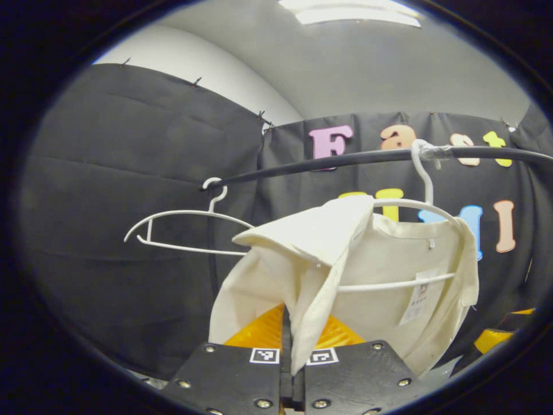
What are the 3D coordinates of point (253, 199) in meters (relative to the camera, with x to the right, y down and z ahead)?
(-0.156, -0.065, 1.247)

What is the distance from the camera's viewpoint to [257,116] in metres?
1.460

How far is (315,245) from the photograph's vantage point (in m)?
0.123

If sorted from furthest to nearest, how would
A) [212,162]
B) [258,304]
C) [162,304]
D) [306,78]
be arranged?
[306,78], [212,162], [162,304], [258,304]

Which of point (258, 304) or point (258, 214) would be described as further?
point (258, 214)

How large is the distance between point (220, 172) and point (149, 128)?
55.7cm

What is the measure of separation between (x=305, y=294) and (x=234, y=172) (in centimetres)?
114.5

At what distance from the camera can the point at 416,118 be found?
2.688ft

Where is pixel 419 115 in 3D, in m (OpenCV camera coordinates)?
(0.941, -0.724, 0.813)

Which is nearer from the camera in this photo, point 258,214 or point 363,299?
point 363,299

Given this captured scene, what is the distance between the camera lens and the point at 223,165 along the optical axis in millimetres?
1125

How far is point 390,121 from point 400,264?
1.181 m

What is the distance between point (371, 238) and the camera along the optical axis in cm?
18.7

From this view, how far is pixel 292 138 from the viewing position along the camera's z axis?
1.259 m

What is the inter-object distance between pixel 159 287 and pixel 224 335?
82.1 cm

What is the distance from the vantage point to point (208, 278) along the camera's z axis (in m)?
0.903

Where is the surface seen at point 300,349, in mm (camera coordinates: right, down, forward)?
(11, 93, 76)

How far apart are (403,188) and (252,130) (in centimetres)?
120.3

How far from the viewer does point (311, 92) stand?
2022 millimetres

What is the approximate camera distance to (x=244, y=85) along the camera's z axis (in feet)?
4.952

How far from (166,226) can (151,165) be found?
360 millimetres

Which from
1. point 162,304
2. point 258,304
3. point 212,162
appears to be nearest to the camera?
point 258,304

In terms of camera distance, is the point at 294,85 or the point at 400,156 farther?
the point at 294,85
